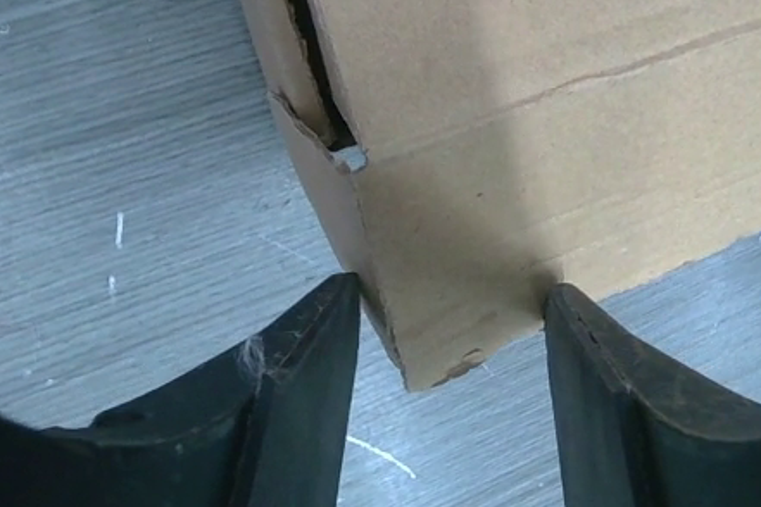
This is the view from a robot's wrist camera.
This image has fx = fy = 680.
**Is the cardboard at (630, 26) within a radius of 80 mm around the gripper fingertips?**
yep

